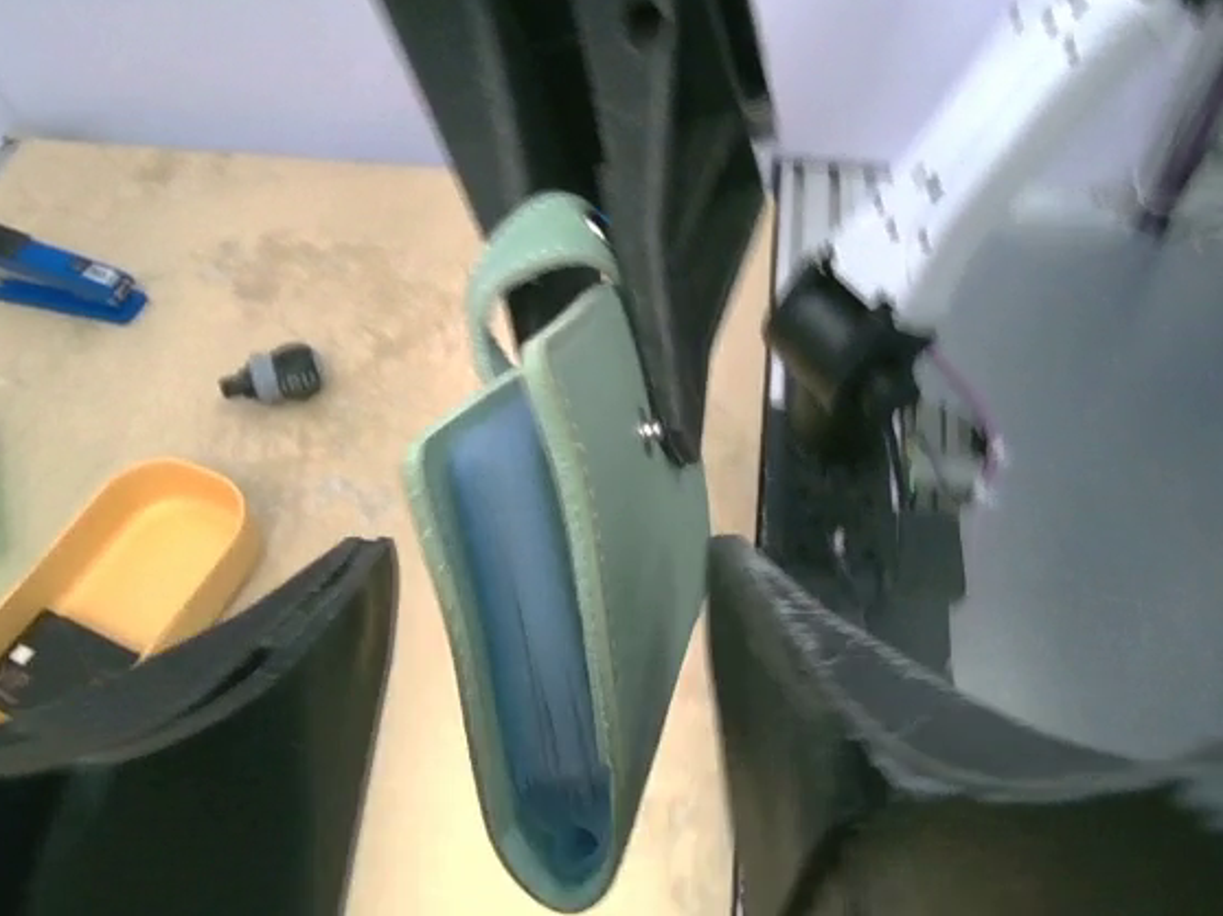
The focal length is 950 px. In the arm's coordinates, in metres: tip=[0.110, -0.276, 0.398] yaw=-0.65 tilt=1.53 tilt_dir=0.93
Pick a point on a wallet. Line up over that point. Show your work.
Wallet: at (559, 511)
Where the gripper would land: (547, 558)
Error right in the image ≈ 0.003 m
Error up in the image ≈ -0.006 m (measured in the arm's xy plane; from this camera angle, the point appears above the landing spot)
Image right, in the arm's axes = (cos(yaw), sin(yaw)) = (cos(-0.65), sin(-0.65)) = (0.796, -0.605)
Image up, in the arm's axes = (-sin(yaw), cos(yaw)) = (0.605, 0.796)
Move = error right × image right + error up × image up = 0.003 × (0.796, -0.605) + (-0.006) × (0.605, 0.796) = (-0.001, -0.007) m
Goal = tip + move = (0.110, -0.276) + (-0.001, -0.007) = (0.109, -0.283) m
Length of the move = √((-0.001)² + (-0.007)²) = 0.007 m
Lined up before the move (within 0.02 m)? 0.007 < 0.02, so yes
